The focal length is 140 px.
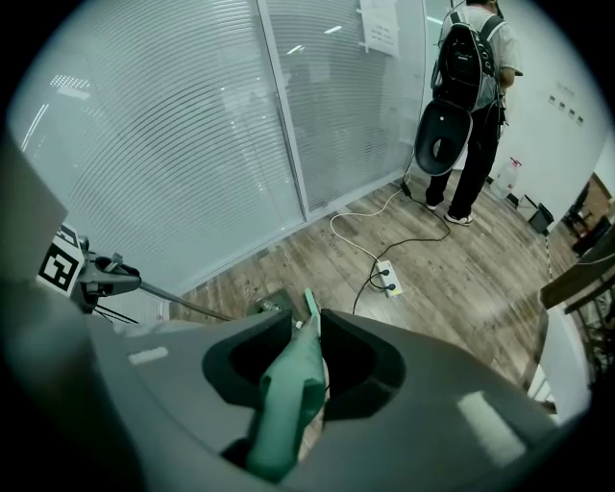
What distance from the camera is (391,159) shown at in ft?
3.50

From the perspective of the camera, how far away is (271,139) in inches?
22.99

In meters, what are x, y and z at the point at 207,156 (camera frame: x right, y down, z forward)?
(-0.417, -0.358, 0.486)

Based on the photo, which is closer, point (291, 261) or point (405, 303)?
point (405, 303)

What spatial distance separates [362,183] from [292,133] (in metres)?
0.73

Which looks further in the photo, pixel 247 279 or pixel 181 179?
pixel 247 279

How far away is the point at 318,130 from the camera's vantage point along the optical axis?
64.2 centimetres

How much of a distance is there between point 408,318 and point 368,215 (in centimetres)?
73.1

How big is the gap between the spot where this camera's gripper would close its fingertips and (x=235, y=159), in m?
0.69

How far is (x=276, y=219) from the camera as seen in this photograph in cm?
92.1

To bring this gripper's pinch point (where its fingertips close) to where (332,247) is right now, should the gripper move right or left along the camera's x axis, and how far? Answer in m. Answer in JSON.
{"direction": "right", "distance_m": 0.165}

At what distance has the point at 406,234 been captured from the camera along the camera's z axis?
2.895ft

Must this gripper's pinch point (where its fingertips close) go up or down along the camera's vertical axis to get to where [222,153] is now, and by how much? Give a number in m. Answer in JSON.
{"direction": "up", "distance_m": 0.431}

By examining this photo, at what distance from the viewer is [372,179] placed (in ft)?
3.66

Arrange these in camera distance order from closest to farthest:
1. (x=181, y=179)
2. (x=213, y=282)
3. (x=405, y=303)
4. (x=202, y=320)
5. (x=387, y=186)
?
(x=181, y=179), (x=405, y=303), (x=202, y=320), (x=213, y=282), (x=387, y=186)

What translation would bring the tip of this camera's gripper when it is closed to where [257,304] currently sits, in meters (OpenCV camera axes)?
(-0.270, 0.293, 0.642)

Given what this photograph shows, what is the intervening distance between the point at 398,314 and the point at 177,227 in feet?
3.91

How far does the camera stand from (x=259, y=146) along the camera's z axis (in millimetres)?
579

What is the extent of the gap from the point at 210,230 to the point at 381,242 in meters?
1.02

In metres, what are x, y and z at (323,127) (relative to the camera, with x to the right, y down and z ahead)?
(0.085, -0.596, 0.641)

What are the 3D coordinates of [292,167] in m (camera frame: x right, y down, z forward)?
(-0.076, -0.394, 0.724)

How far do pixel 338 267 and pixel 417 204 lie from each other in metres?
0.91

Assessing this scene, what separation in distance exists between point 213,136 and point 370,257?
3.246 feet

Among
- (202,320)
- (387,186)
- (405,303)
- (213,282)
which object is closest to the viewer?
(405,303)

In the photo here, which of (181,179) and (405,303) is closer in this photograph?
(181,179)

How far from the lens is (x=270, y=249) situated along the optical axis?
974mm

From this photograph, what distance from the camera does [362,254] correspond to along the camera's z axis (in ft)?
2.79
